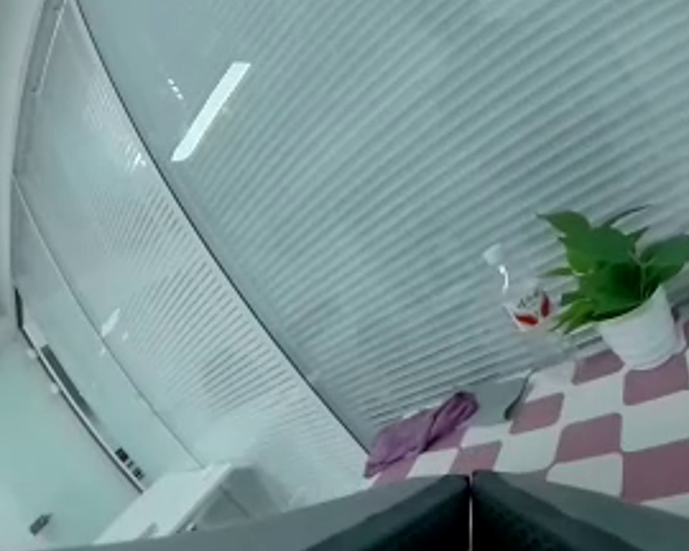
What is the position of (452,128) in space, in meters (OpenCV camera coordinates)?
(0.152, -0.222, 0.541)

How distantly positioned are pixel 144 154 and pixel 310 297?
576mm

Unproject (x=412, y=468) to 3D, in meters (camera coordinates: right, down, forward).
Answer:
(0.097, 0.318, 0.595)

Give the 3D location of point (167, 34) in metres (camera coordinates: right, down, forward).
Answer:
(-0.428, -0.526, 0.813)

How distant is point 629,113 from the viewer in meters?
0.386

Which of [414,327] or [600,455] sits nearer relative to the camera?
[600,455]

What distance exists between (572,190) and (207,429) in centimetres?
149.0

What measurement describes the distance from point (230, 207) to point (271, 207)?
4.93 inches

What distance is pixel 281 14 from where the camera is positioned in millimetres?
635

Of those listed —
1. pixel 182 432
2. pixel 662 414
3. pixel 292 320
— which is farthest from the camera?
pixel 182 432

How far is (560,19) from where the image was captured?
395mm

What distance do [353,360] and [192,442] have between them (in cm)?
114.5

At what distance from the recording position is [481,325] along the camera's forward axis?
64.0 cm

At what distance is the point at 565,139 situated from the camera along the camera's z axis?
1.472 feet

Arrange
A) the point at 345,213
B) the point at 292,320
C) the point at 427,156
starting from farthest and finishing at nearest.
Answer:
the point at 292,320 → the point at 345,213 → the point at 427,156

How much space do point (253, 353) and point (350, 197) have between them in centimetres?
56.0

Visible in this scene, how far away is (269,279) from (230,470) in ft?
3.185

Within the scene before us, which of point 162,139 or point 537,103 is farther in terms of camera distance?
point 162,139

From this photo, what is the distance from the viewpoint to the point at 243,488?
5.143 ft

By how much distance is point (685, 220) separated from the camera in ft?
1.256

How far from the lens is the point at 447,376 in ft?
2.382

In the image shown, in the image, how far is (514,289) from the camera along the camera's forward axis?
49.1 centimetres
